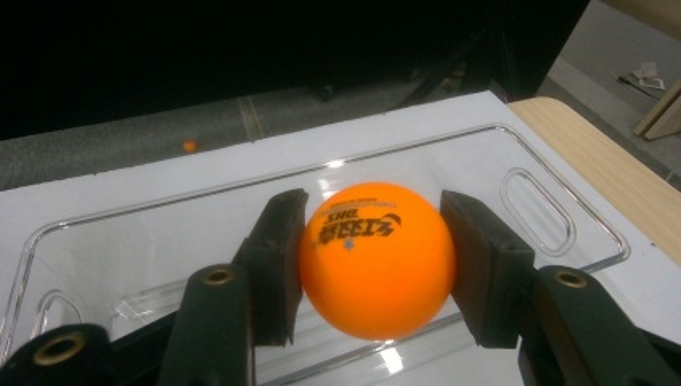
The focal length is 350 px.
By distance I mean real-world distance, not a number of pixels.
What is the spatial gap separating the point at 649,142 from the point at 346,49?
1.253 metres

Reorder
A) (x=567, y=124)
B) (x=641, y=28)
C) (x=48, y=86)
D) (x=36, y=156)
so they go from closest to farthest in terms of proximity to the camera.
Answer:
(x=567, y=124) < (x=48, y=86) < (x=36, y=156) < (x=641, y=28)

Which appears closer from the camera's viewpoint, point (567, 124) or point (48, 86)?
point (567, 124)

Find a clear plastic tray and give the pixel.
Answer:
(516, 161)

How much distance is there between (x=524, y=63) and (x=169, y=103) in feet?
4.101

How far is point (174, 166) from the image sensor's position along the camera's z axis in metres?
0.282

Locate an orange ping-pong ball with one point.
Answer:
(378, 259)

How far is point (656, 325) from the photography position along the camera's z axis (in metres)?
0.211

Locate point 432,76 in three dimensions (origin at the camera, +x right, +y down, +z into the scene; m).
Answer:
(0.361, -0.452, 1.355)

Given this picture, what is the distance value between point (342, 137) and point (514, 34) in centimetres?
114.5

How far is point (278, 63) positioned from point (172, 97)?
1.257 ft

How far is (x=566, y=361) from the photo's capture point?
0.174 feet

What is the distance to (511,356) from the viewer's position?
19.6 cm

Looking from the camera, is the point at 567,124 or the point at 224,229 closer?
the point at 224,229

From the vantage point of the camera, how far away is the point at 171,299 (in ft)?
0.686

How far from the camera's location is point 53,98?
107.9 cm

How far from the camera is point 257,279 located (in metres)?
0.070

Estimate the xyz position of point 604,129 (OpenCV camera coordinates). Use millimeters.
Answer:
(1087, -260, 1422)

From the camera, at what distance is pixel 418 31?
1248 mm
